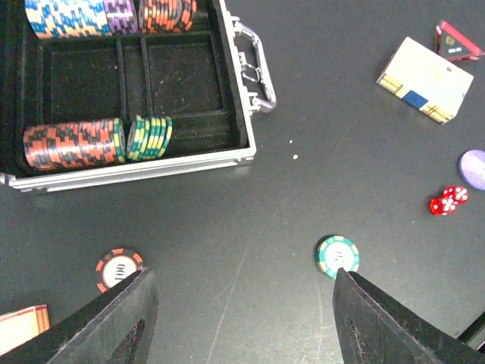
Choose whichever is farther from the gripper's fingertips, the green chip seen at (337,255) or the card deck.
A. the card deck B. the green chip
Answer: A
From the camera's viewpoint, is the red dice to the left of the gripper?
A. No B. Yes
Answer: A
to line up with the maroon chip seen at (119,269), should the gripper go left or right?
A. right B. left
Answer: B
